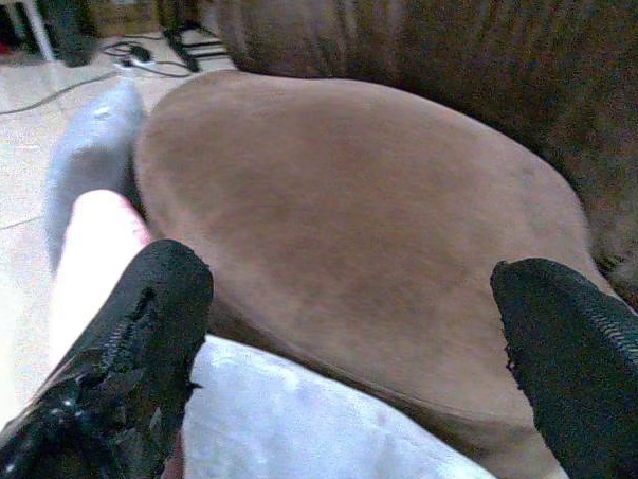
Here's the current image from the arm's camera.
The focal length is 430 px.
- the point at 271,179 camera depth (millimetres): 464
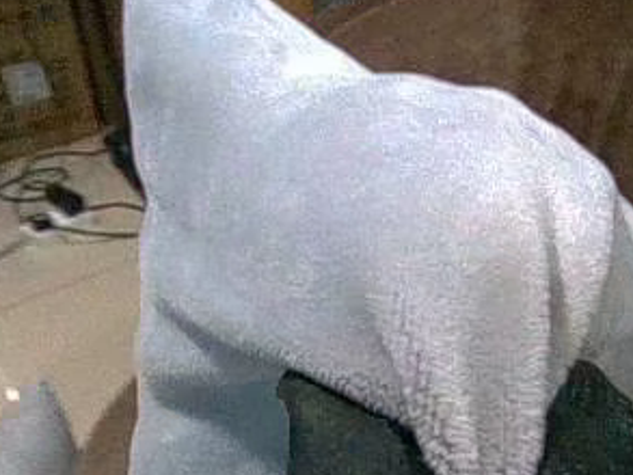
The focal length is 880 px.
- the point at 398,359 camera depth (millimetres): 73
